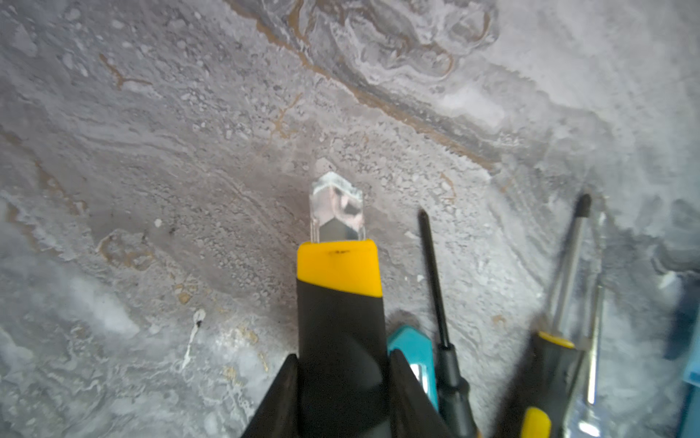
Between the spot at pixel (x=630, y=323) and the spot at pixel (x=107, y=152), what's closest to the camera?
The spot at pixel (x=107, y=152).
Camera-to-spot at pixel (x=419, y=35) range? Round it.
Roughly 0.12m.
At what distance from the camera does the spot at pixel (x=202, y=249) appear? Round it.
Roughly 0.11m.
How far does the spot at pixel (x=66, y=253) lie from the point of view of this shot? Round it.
Roughly 0.10m.
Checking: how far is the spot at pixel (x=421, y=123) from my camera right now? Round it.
Roughly 0.12m.
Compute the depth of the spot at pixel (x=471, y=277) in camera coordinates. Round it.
Roughly 0.13m.
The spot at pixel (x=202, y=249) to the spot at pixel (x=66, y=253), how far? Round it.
Roughly 0.06m.
